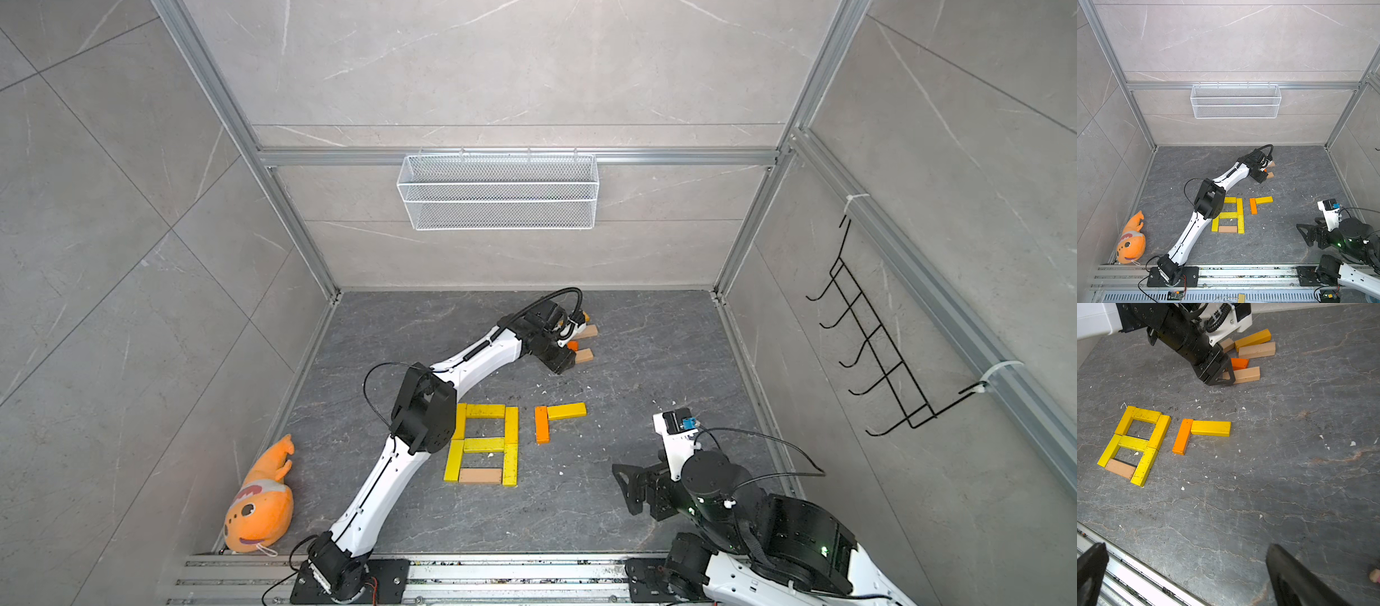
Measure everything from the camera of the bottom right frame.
> Range to the spot at <1212, 381>?
[A] 17.2 centimeters
[B] 162.6 centimeters
[C] 36.4 centimeters
[D] 77.0 centimeters
[C]
> What depth does the camera see the spot at <1321, 510> at?
[A] 32.5 centimeters
[B] 48.5 centimeters
[A]
> Estimate the camera's range to the spot at <1343, 484>.
[A] 118.1 centimeters
[B] 18.2 centimeters
[C] 34.0 centimeters
[D] 63.4 centimeters
[C]
> Camera-to-spare blocks near <1257, 350> range?
[A] 27.3 centimeters
[B] 47.5 centimeters
[C] 82.7 centimeters
[B]
> camera to the spot at <1325, 511> distance pls
[A] 32.4 centimeters
[B] 15.2 centimeters
[A]
> Can you tell me which is farther away, the spot at <1313, 359> or the spot at <1211, 517>?
[A] the spot at <1211, 517>
[B] the spot at <1313, 359>
[B]
